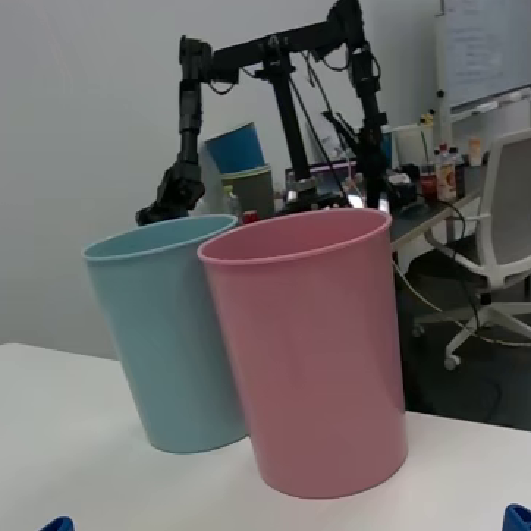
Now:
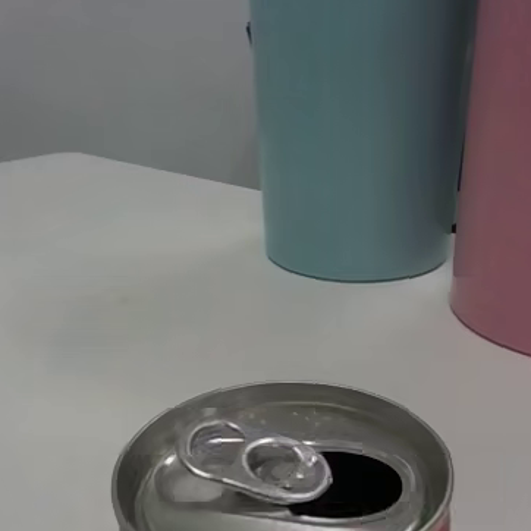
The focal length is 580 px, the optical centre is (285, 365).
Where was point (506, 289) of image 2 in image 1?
[269, 459]
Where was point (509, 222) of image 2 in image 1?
[257, 423]
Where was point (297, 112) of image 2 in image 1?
[135, 359]
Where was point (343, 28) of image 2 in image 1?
[148, 315]
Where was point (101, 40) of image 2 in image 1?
[25, 225]
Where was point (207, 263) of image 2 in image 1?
[105, 451]
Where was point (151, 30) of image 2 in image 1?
[66, 206]
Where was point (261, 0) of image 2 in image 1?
[99, 299]
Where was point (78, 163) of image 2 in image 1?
[14, 358]
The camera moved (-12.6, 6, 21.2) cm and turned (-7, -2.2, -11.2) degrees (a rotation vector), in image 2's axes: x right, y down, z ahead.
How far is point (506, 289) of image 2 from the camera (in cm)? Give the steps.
Match in image 1: (269, 459)
Lens distortion: small
Without the rotation = (269, 459) rotated by (7, 2.2, 11.2) degrees = (280, 385)
Disparity in x = 280 − 506 = -226 px
Pixels from centre = 280 − 285 = -5 px
Depth = (focal length × move right − pixels from centre × move ahead) ÷ disparity = (580 × (-12.6) − (-5) × 21.2) ÷ (-226) = (-7308 − (-106)) ÷ (-226) = -7202 ÷ (-226) = 31.9 cm
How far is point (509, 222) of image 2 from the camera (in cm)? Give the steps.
Match in image 1: (257, 423)
Lens distortion: small
Without the rotation = (257, 423) rotated by (7, 2.2, 11.2) degrees = (275, 348)
Disparity in x = 275 − 509 = -234 px
Pixels from centre = 275 − 285 = -10 px
Depth = (focal length × move right − pixels from centre × move ahead) ÷ disparity = (580 × (-12.6) − (-10) × 21.2) ÷ (-234) = (-7308 − (-212)) ÷ (-234) = -7096 ÷ (-234) = 30.3 cm
